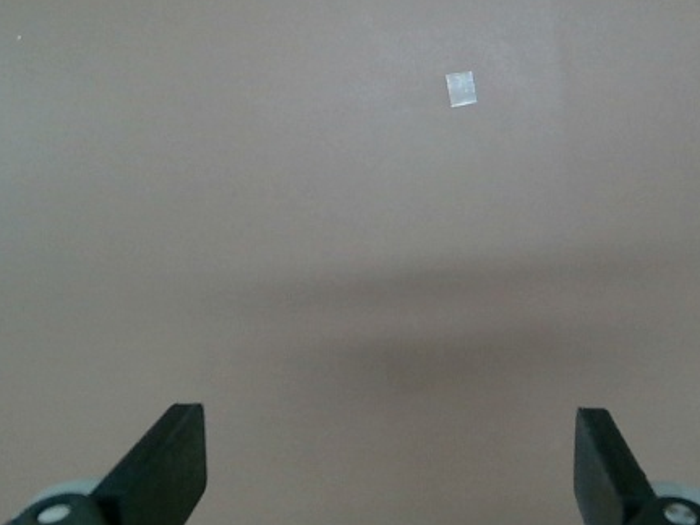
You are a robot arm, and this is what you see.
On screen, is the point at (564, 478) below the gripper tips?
yes
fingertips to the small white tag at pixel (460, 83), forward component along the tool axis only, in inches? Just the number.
16.8
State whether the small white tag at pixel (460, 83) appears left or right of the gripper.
right
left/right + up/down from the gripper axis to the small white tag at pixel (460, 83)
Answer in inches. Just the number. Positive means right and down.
[1.5, -4.6]
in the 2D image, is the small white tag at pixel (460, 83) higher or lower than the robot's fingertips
higher
